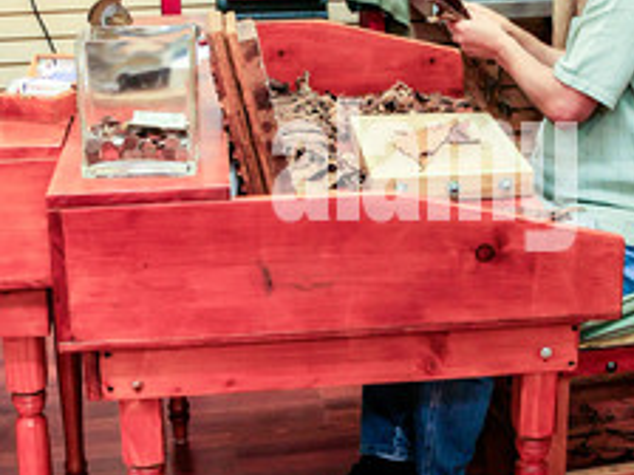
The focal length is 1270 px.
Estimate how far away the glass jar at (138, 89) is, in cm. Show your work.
Edge pixels: (136, 25), (136, 176)
Real size ≈ 23.2 cm
Size in the image = 176 − 25 = 151 px
Depth = focal length × real size ÷ size in the image = 1270 × 23.2 ÷ 151 = 195.1 cm
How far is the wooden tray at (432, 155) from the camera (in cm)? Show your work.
Edge pixels: (361, 164), (530, 165)
Real size ≈ 28.9 cm
Size in the image = √((530 − 361)² + (165 − 164)²) = 169 px
Depth = focal length × real size ÷ size in the image = 1270 × 28.9 ÷ 169 = 217.2 cm
